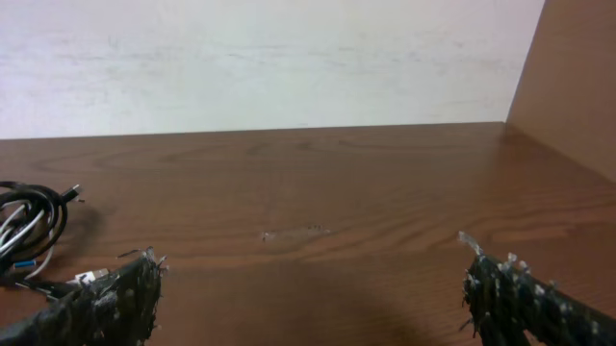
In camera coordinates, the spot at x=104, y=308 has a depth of 7.3 cm.
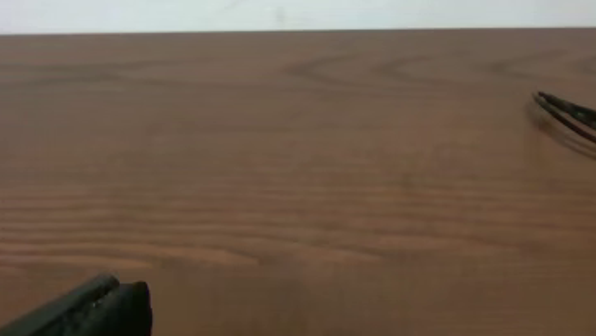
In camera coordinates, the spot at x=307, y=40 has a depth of 59.1 cm.
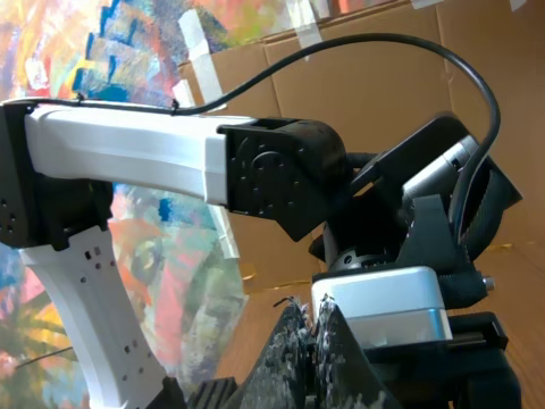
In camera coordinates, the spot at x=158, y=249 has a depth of 103.3 cm.
